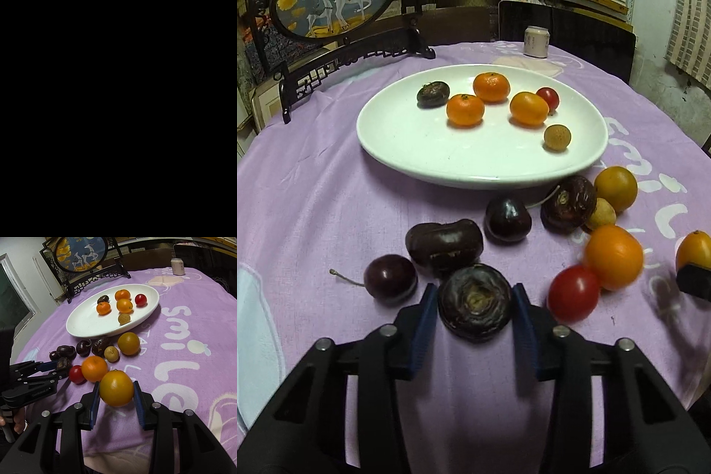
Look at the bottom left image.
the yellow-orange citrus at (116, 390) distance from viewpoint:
9.7 centimetres.
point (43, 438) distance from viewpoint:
3.9 centimetres.
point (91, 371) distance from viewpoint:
15.1 centimetres.
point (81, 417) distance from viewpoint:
6.5 centimetres.
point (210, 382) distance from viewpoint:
10.9 centimetres.
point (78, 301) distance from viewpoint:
45.4 centimetres.
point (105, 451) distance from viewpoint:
9.8 centimetres.
